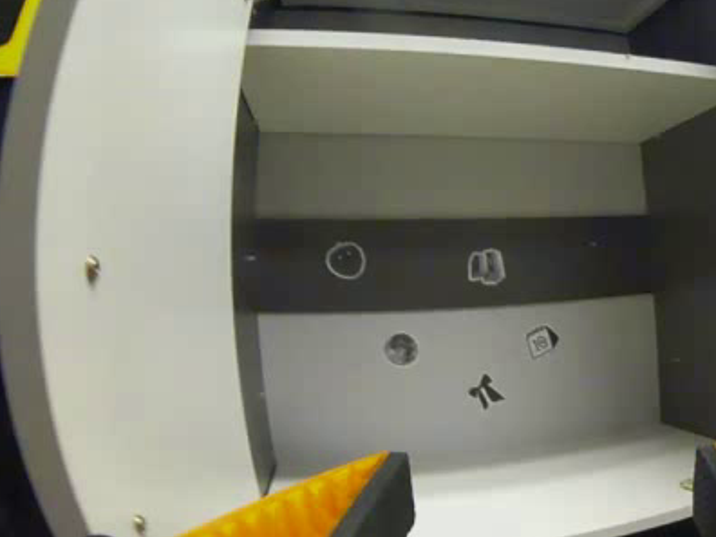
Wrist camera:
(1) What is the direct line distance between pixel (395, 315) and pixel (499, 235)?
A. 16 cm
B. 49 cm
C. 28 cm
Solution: A
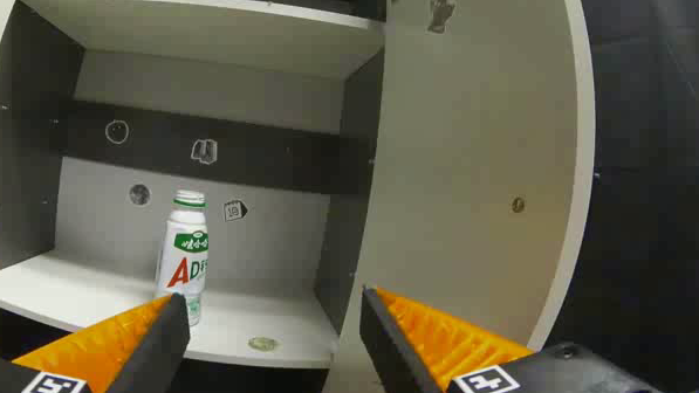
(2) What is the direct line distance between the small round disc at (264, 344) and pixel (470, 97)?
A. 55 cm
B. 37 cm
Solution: B
